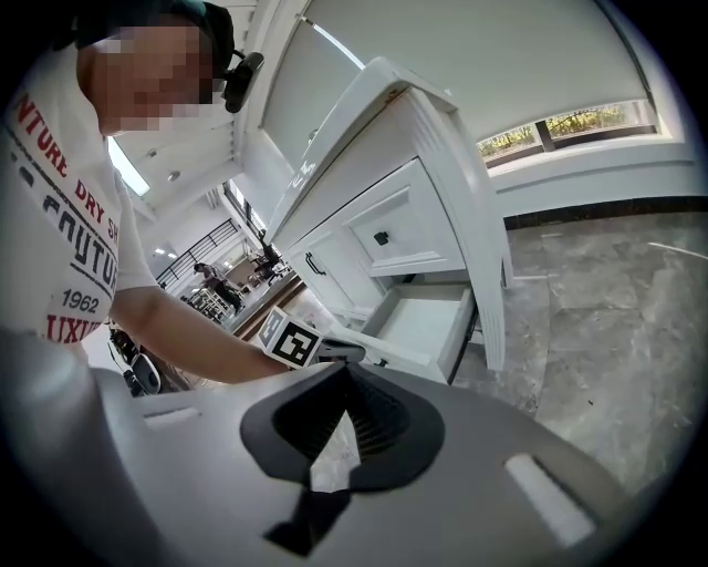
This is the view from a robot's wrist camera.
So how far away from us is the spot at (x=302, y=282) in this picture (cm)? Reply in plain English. It's about 297cm away.
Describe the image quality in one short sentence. The image is bright with strong fisheye distortion, dark corners and a pixelated face.
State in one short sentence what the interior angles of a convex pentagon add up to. The interior angles of a convex pentagon add up to 540 degrees.
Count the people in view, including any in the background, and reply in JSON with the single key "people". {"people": 2}
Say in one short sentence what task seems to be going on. Someone seems to be using hand-held grippers to open or close a drawer of a white cabinet.
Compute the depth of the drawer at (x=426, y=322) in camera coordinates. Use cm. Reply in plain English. That's 43cm.
